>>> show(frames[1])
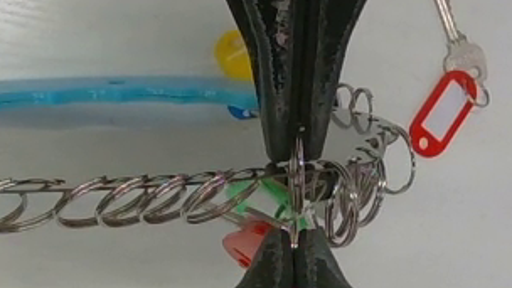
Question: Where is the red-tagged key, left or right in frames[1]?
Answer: Right

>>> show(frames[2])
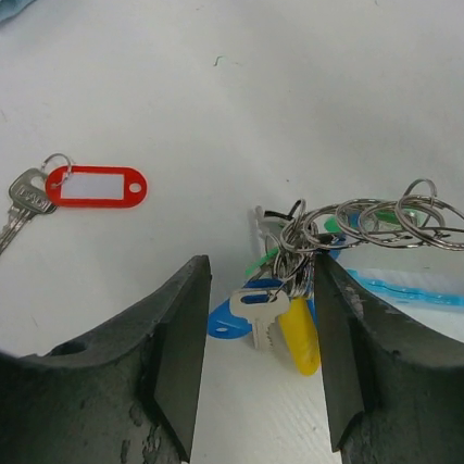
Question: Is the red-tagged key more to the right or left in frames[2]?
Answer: Left

